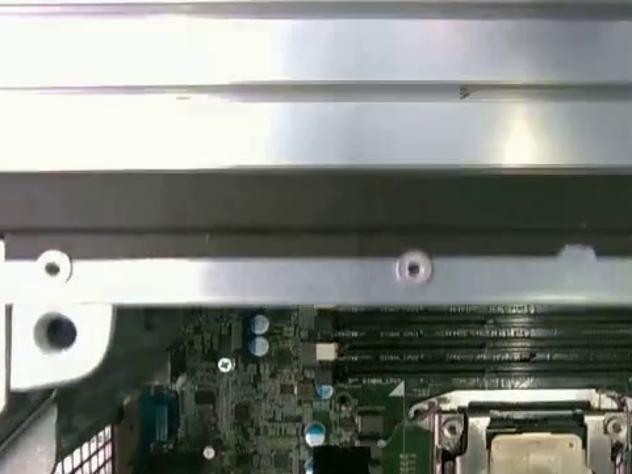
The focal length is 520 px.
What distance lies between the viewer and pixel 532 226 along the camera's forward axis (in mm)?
72

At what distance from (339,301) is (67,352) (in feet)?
0.130

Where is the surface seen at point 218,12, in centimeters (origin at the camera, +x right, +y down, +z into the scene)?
(-4.6, -10.6, 25.1)

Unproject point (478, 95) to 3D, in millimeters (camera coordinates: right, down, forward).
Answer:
(78, -68, 256)

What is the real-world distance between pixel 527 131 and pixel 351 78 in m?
0.088

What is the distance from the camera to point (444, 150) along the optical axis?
9.95 inches

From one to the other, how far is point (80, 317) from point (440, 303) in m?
0.051

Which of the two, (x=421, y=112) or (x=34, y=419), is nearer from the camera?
(x=34, y=419)

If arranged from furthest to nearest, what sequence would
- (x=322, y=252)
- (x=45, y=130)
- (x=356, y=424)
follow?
(x=45, y=130) → (x=356, y=424) → (x=322, y=252)

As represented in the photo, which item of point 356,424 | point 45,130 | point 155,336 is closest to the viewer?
point 155,336

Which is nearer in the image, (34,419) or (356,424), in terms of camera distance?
(34,419)

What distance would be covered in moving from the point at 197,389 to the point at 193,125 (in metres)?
0.121

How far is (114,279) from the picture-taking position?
72mm

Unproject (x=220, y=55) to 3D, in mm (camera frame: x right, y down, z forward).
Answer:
(-45, -85, 249)

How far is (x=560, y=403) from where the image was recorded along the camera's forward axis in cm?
21.6

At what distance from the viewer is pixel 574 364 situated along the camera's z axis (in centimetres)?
21.8

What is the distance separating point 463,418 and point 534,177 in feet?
0.544

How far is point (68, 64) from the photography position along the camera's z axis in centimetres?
24.5

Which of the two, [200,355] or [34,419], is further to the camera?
[200,355]

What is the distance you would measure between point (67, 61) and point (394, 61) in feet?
0.504

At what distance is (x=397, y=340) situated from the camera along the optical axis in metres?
0.217

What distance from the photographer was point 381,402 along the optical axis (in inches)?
8.54

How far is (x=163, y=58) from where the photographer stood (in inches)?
9.77
